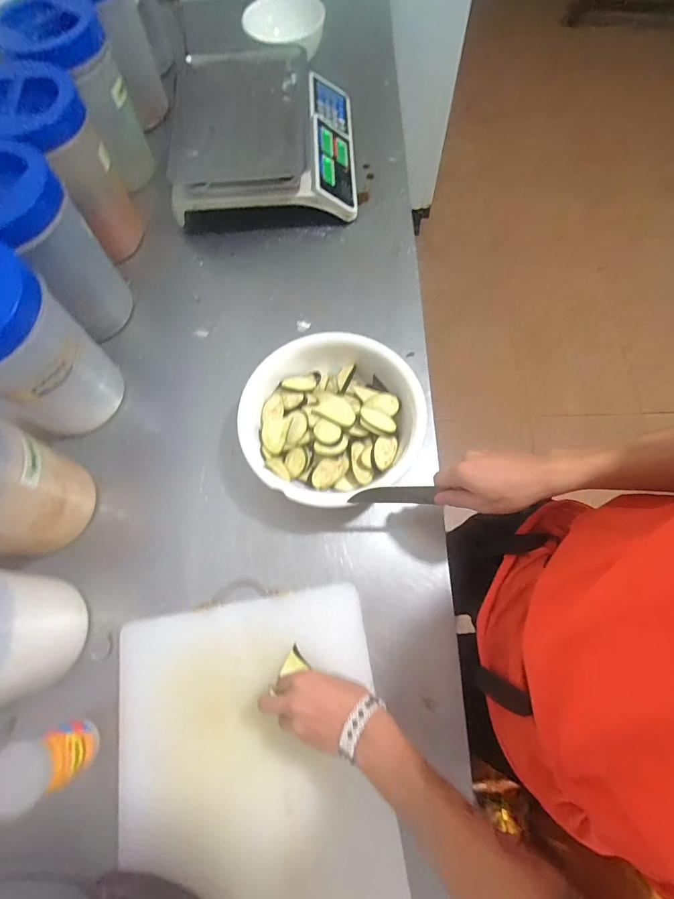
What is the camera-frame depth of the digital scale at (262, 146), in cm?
81.3
